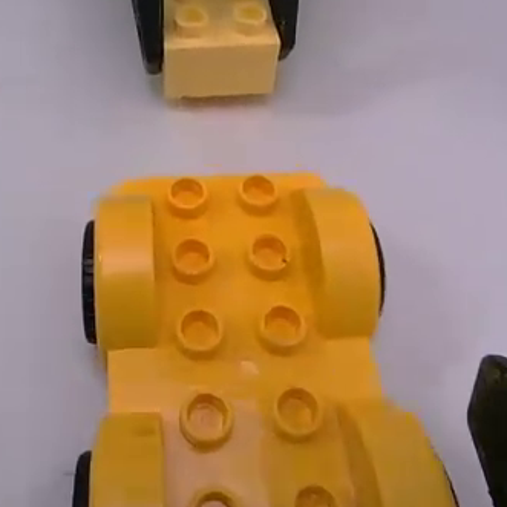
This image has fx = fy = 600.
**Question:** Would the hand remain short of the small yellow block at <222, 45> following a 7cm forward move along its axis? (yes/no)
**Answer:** yes

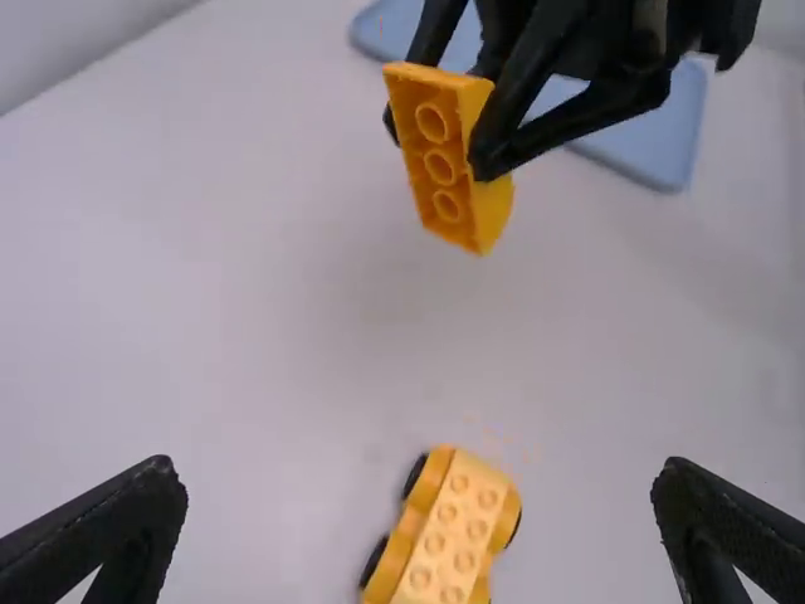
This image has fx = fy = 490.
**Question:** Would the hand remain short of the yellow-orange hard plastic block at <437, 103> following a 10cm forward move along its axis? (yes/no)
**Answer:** no

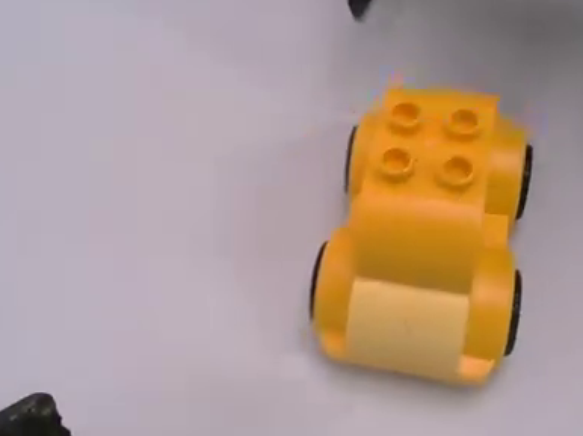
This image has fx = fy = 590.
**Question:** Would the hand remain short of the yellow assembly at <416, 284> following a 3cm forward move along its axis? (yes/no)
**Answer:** yes

